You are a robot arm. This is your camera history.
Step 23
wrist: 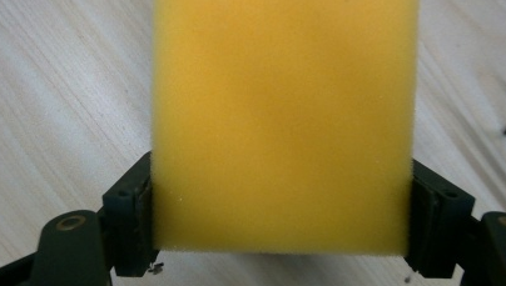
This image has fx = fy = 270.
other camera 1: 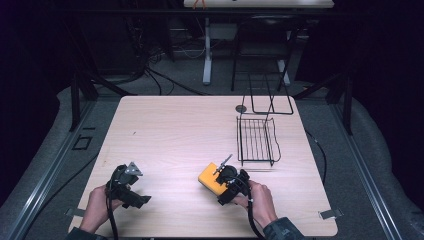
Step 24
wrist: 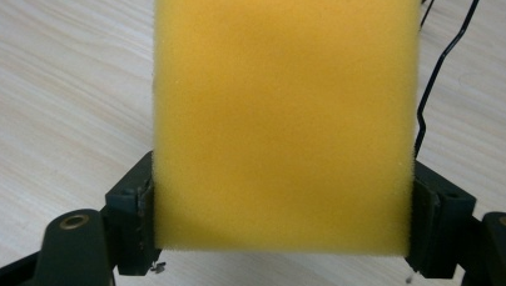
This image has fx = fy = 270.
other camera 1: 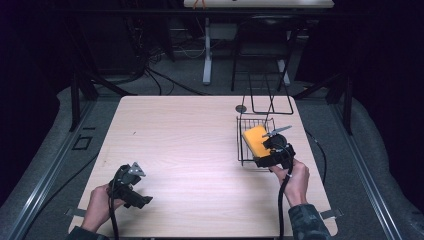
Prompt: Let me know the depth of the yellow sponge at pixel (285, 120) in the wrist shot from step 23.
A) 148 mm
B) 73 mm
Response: B

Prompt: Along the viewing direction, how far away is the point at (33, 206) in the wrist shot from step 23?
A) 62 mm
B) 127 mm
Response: B

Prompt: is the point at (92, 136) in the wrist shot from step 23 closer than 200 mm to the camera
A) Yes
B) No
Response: A

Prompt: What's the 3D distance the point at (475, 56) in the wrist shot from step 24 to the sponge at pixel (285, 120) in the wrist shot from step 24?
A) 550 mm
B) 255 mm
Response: B

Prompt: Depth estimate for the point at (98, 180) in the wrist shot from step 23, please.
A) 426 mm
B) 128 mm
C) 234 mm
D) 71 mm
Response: B

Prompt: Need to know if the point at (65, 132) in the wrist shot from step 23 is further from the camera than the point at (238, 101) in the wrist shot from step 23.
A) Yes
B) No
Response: A

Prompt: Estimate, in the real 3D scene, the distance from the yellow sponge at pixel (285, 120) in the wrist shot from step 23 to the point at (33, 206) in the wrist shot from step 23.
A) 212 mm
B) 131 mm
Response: B

